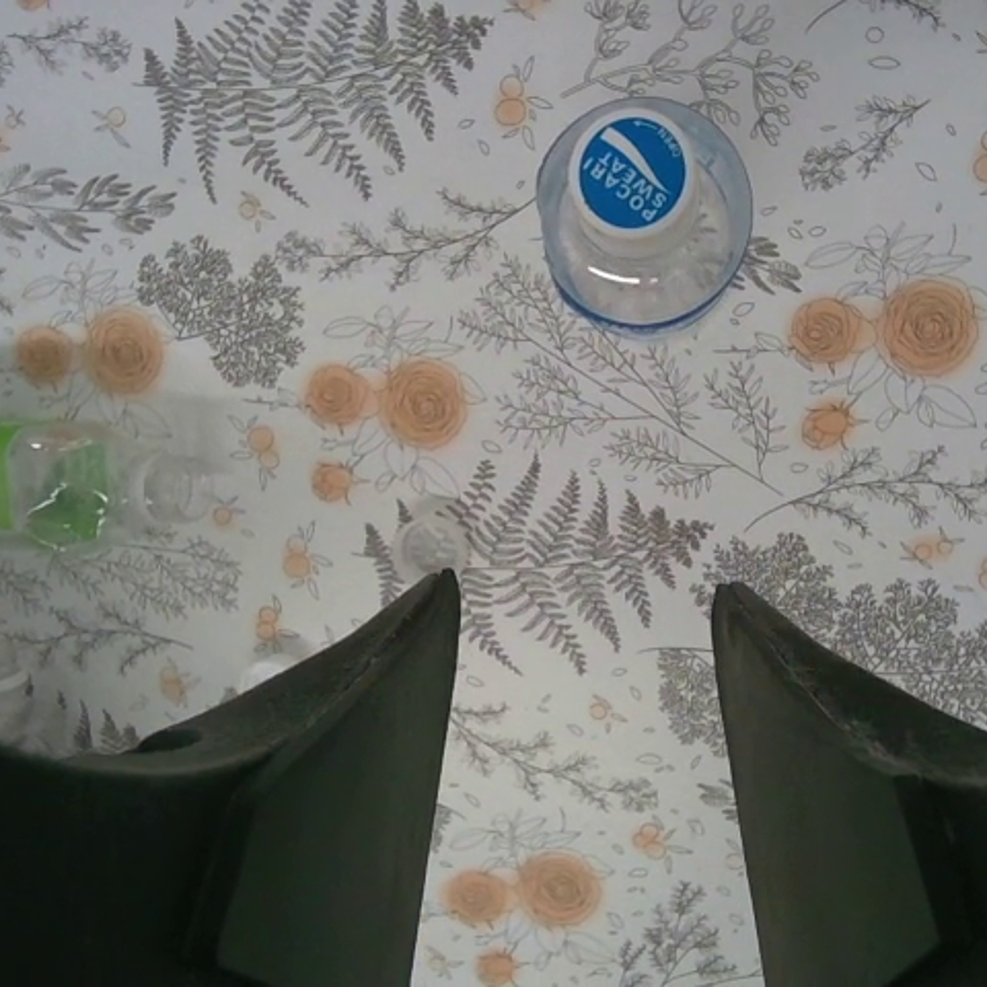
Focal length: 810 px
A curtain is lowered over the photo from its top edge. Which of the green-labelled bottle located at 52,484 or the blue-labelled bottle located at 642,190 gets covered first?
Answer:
the blue-labelled bottle
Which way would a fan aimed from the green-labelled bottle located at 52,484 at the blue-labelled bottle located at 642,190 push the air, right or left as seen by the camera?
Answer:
right
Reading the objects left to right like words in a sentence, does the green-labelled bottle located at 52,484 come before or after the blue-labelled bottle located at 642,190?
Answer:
before
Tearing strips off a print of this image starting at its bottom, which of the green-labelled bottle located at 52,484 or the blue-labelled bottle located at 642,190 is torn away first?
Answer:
the green-labelled bottle
